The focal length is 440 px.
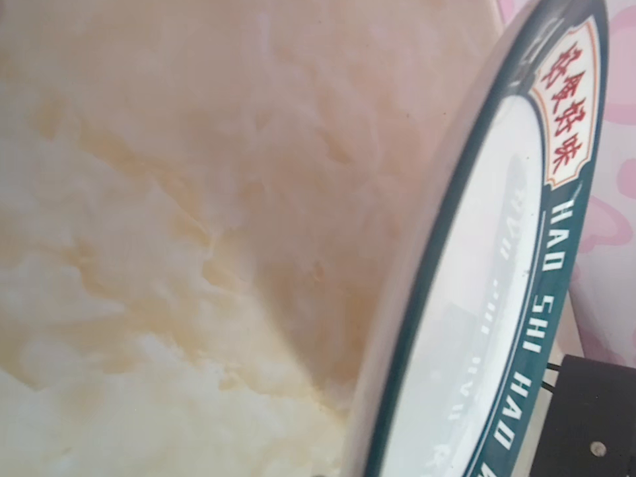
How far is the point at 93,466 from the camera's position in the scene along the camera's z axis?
0.130 m

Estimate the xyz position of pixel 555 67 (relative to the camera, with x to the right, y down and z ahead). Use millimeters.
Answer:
(76, -51, 140)

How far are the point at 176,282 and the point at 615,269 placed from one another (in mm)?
372

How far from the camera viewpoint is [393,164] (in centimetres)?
21.0

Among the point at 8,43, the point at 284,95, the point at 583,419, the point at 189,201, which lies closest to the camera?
the point at 8,43

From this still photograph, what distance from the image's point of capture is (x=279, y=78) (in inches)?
6.52

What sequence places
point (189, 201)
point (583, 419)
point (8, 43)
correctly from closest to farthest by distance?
1. point (8, 43)
2. point (189, 201)
3. point (583, 419)

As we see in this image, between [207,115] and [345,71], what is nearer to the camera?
[207,115]

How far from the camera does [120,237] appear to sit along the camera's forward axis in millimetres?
133

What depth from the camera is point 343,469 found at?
0.075m

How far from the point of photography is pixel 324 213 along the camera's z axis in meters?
0.183

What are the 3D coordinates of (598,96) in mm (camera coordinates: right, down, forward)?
(106, -50, 163)

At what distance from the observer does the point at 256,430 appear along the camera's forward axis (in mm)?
166

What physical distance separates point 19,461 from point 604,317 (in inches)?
17.64

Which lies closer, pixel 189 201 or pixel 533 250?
pixel 189 201

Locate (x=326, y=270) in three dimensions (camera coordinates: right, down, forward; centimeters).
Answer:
(0.4, 1.3, 18.5)

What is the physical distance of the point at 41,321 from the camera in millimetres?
121

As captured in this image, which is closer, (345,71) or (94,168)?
(94,168)

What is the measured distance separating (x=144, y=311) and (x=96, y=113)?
5.5 centimetres

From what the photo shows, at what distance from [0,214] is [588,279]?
42.5cm

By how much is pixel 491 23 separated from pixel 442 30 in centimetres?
5.3

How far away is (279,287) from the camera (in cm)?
17.0

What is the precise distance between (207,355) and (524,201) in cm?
13.0
